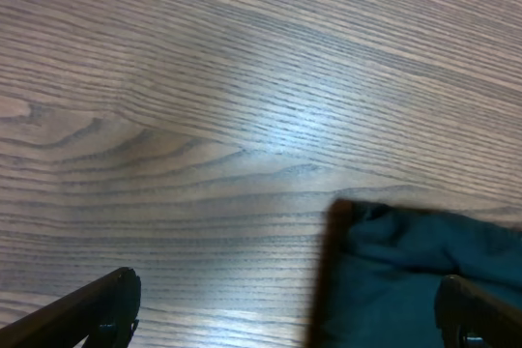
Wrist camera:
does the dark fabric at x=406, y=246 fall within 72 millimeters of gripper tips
No.
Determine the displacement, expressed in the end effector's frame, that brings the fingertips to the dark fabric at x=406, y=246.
Right: 90 millimeters / down: 84 millimeters / forward: 122 millimeters.
